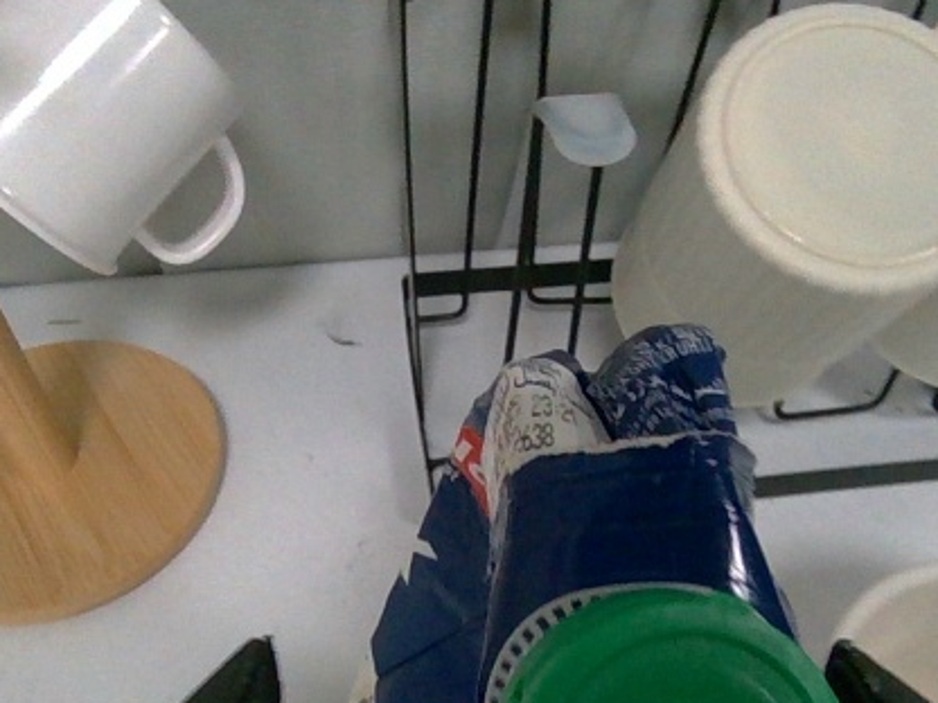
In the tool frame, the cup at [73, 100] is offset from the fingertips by 0.10 metres left, 0.03 metres up and 0.16 metres forward.
